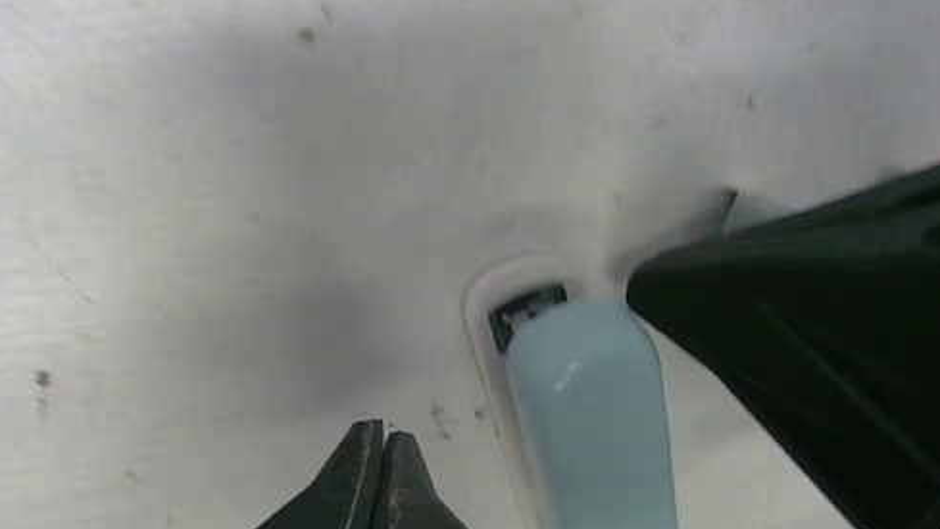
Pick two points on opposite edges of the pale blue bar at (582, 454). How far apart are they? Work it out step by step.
Actual span: about 2.8 cm
Opposite edges: (532, 462), (667, 443)
Span in pixels = sqrt((667 - 532)^2 + (462 - 443)^2) = 136 px
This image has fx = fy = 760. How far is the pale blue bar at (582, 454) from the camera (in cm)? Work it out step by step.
Depth = focal length * actual span / span in pixels = 760 * 2.8 / 136 = 15.6 cm
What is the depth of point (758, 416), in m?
0.163
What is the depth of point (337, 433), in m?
0.195
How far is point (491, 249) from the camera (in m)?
0.185
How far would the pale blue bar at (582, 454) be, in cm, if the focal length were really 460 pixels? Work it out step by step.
Depth = focal length * actual span / span in pixels = 460 * 2.8 / 136 = 9.5 cm
